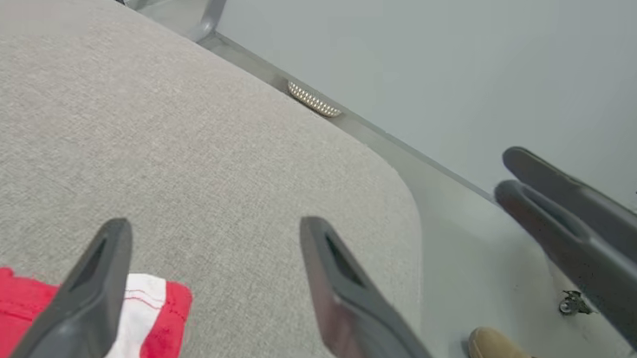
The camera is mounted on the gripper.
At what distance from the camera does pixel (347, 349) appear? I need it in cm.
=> about 7.9cm
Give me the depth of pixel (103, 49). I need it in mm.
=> about 358mm
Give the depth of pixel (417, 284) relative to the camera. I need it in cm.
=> about 36.3cm
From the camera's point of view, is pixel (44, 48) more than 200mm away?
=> yes
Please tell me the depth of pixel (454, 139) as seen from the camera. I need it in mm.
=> about 1150mm
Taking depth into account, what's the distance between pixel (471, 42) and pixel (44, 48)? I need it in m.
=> about 0.930m
